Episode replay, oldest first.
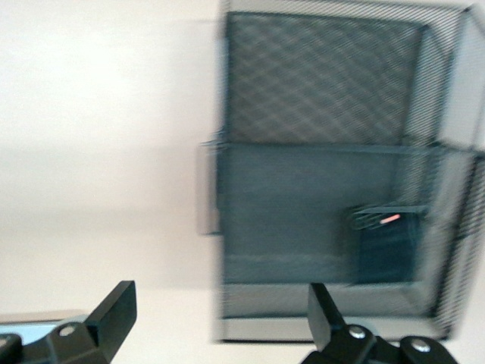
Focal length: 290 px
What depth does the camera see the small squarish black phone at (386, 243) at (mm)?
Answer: Depth: 423 millimetres.
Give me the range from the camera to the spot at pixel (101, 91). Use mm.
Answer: I'd say 366 millimetres.
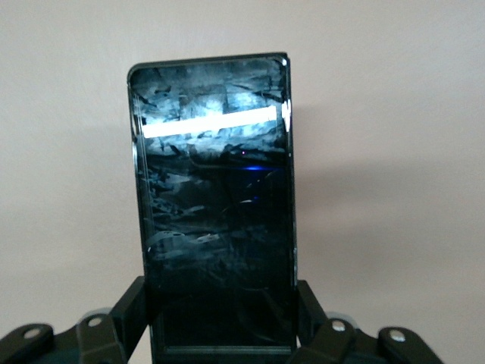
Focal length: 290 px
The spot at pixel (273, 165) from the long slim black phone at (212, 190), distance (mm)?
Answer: 28 millimetres or so.
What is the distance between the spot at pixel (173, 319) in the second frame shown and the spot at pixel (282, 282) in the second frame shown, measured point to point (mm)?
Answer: About 53 millimetres.
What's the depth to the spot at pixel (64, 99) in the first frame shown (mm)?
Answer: Estimated at 367 millimetres.
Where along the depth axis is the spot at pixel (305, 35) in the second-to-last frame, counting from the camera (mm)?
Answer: Roughly 353 millimetres.
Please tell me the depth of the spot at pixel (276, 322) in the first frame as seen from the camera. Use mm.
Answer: Looks like 307 millimetres.
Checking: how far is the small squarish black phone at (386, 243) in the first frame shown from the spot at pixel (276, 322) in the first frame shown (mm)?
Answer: 217 millimetres or so.
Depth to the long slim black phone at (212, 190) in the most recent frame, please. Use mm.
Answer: The camera is 128 millimetres from the long slim black phone at (212, 190) in the most recent frame.
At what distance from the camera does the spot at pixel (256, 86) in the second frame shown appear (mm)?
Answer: Its depth is about 122 millimetres.
